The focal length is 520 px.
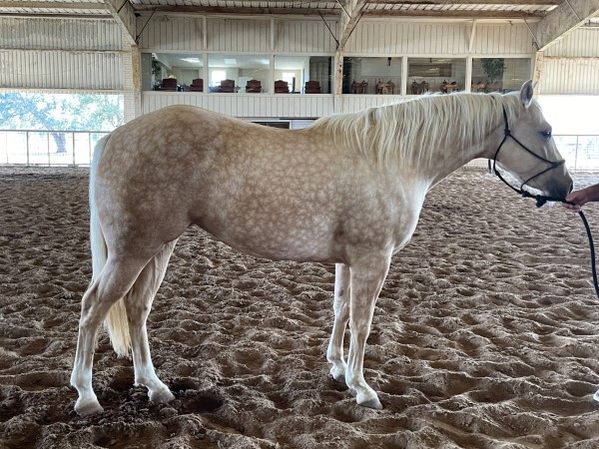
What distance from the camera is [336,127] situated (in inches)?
99.0

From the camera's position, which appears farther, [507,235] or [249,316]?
[507,235]

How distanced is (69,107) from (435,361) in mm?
30677

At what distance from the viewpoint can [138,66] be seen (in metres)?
16.1

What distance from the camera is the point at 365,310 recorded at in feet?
8.04

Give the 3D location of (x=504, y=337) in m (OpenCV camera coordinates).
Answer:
(1.31, 0.73, 3.33)

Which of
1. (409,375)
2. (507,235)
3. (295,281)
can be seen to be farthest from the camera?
(507,235)

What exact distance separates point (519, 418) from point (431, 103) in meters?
1.52

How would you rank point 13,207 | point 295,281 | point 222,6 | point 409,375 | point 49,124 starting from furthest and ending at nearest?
point 49,124 > point 222,6 > point 13,207 > point 295,281 > point 409,375

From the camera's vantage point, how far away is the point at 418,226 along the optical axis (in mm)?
7188

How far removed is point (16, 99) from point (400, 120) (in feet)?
104

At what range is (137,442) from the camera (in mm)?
2115

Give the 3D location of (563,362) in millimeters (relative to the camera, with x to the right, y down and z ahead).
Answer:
(1481, 775, 2914)

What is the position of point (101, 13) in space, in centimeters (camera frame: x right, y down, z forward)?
(-598, -637, 1567)

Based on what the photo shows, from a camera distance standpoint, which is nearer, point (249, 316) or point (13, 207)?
point (249, 316)

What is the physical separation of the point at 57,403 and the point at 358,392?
1404 millimetres

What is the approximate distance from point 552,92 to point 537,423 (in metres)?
17.5

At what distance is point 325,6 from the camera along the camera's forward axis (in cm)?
1608

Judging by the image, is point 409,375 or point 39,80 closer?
point 409,375

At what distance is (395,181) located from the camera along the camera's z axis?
2.44m

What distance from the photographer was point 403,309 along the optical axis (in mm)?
3930

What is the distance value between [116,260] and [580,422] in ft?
7.05

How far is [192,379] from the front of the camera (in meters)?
2.72
